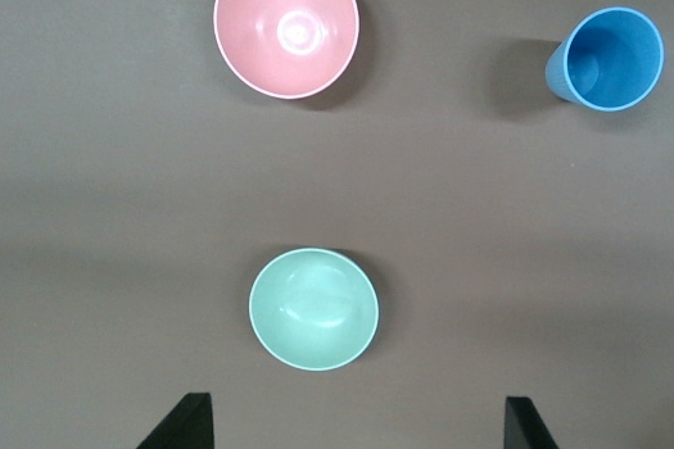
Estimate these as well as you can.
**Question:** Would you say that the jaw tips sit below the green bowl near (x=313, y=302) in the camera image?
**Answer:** yes

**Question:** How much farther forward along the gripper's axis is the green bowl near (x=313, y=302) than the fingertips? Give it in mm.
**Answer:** 394

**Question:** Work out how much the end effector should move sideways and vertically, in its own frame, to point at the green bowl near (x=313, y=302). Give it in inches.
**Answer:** left by 3.1, down by 2.8

